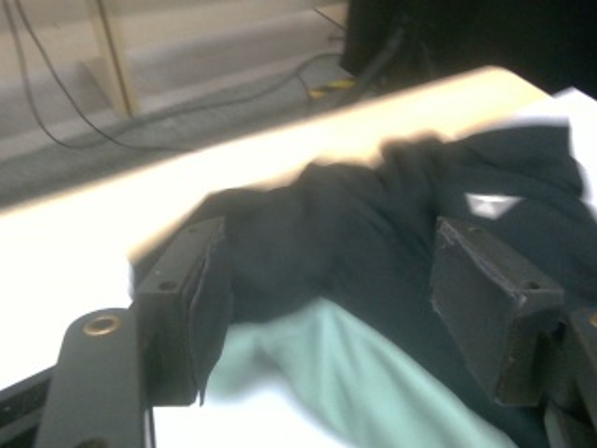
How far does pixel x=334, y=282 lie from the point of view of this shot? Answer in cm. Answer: 27.0
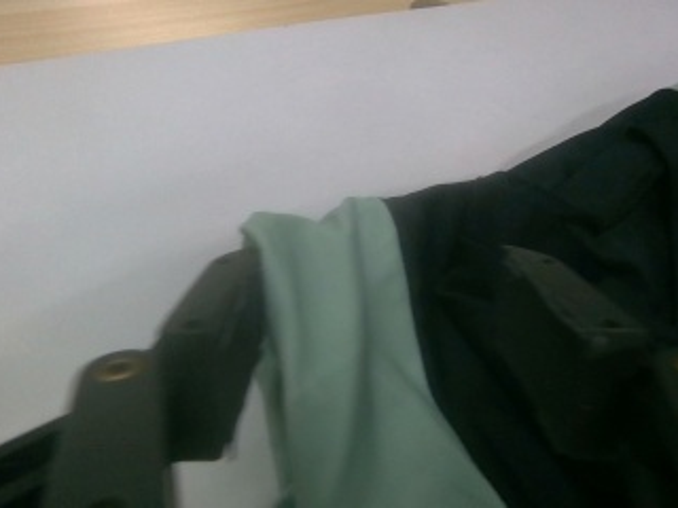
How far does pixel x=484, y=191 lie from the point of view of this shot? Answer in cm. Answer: 21.5
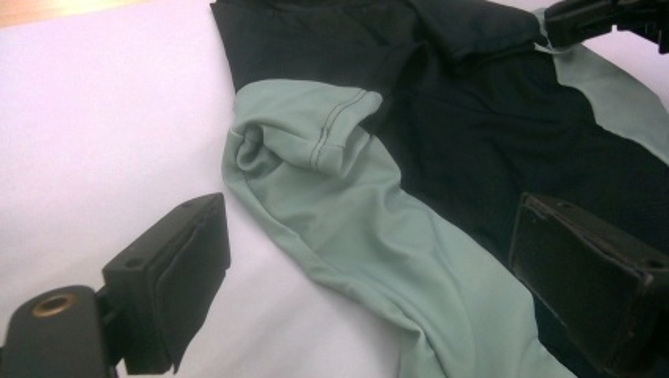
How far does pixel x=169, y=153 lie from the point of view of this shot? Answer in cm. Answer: 19.2
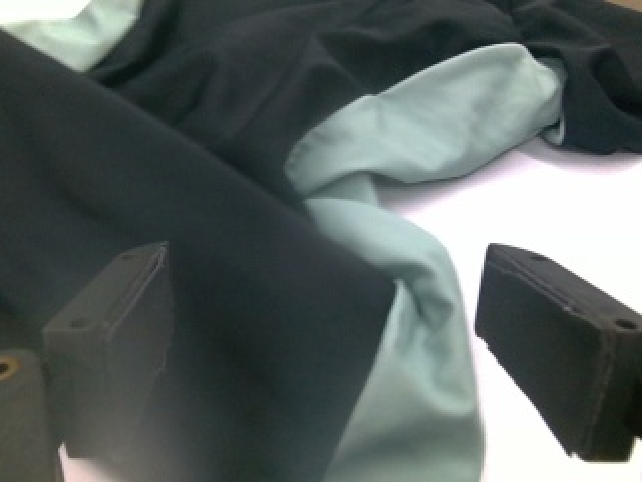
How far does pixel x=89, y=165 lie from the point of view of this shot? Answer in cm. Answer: 15.4
